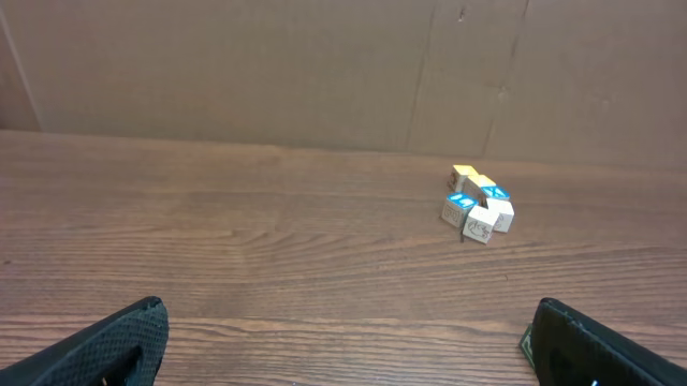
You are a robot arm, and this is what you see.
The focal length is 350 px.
Lining my fingers up with the blue-faced cube at <458, 204> takes a sideways move of 13.9 centimeters to the right.
The side offset from the fingertips to the pale cube at <483, 218> works out to 16.0 centimeters to the right.
